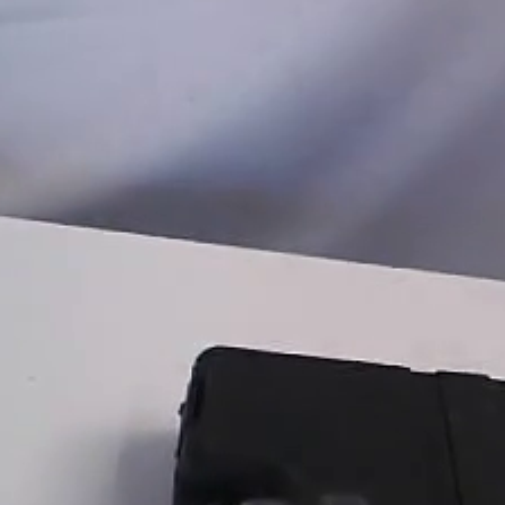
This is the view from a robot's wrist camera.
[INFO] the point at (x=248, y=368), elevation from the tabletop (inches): 2.3
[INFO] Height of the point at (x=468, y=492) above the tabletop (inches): 2.2
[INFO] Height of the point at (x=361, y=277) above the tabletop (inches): 0.0
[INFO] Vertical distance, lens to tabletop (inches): 14.3
